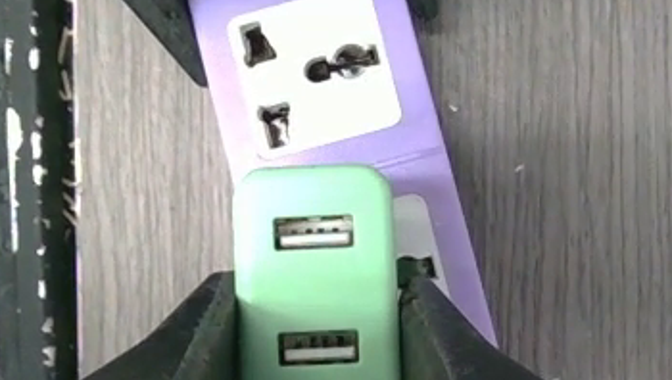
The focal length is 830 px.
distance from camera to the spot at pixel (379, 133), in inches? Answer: 7.3 in
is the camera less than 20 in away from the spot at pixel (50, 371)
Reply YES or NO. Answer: YES
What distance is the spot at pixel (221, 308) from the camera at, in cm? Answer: 12.5 cm
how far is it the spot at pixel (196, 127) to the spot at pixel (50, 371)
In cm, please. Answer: 8.3 cm
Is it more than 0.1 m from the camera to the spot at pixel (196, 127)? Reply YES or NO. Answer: YES
